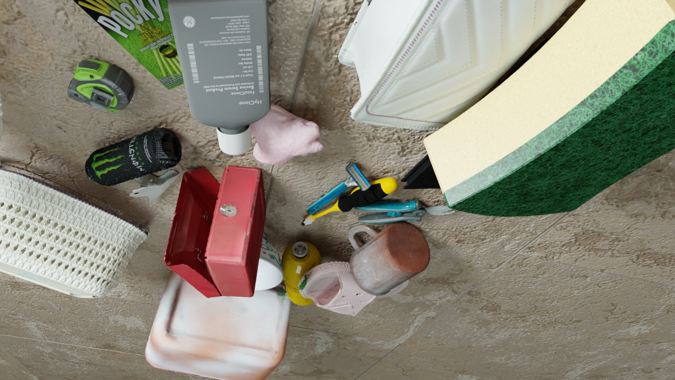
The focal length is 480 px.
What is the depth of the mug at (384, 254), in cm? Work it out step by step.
Opposite edges: (349, 259), (429, 259)
Physical size parallel to the image plane ≈ 12.8 cm
Apparent size = 429 − 349 = 80 px
Distance = focal length × physical size / apparent size = 480 × 12.8 / 80 = 76.8 cm
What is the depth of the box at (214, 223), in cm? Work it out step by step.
Opposite edges: (229, 165), (229, 296)
Physical size parallel to the image plane ≈ 18.5 cm
Apparent size = 296 − 165 = 131 px
Distance = focal length × physical size / apparent size = 480 × 18.5 / 131 = 67.8 cm
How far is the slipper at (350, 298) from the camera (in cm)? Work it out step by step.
Opposite edges: (298, 288), (407, 280)
Physical size parallel to the image plane ≈ 19.1 cm
Apparent size = √((407 − 298)² + (288 − 280)²) = 109 px
Distance = focal length × physical size / apparent size = 480 × 19.1 / 109 = 84.1 cm
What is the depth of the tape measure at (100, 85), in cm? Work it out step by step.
Opposite edges: (74, 74), (133, 96)
Physical size parallel to the image plane ≈ 7.1 cm
Apparent size = √((133 − 74)² + (96 − 74)²) = 63 px
Distance = focal length × physical size / apparent size = 480 × 7.1 / 63 = 54.1 cm
